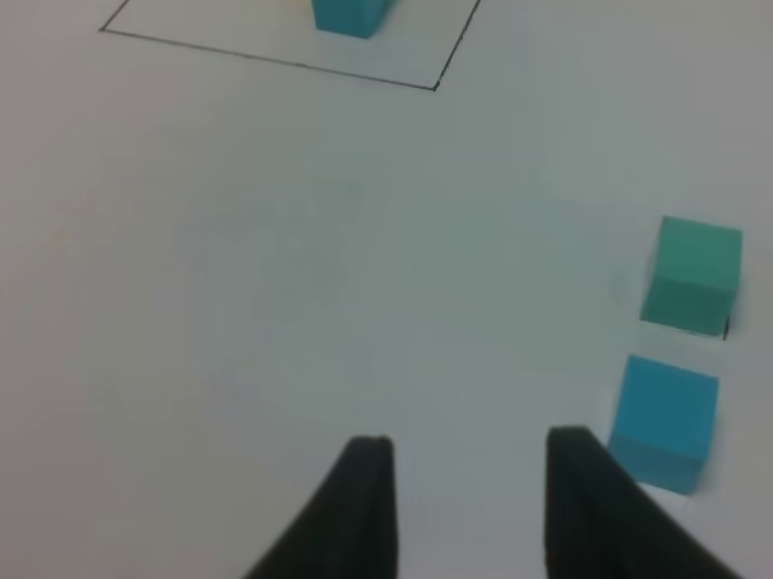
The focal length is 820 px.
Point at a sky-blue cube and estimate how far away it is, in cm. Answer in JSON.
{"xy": [666, 413], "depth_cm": 34.0}
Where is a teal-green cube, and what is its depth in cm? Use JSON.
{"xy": [696, 269], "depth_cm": 38.6}
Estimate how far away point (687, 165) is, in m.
0.481
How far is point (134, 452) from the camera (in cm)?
36.5
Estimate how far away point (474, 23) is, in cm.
56.6
